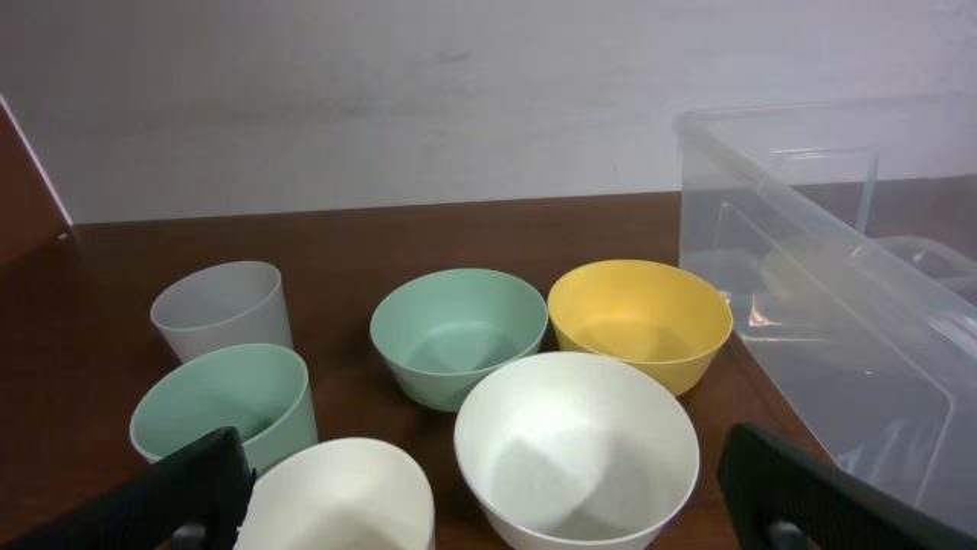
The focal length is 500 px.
Want the white cup near <199, 310> farther from the image centre? Push it from which side, left or right?
right
If the robot turned its wrist camera as little as possible so that the yellow bowl near <638, 313> ended up dead centre, would it turn left or right?
right
If this photo were cut into a left photo and a right photo, which one, right or left, would the white cup near <199, 310> mostly be missing from?
right
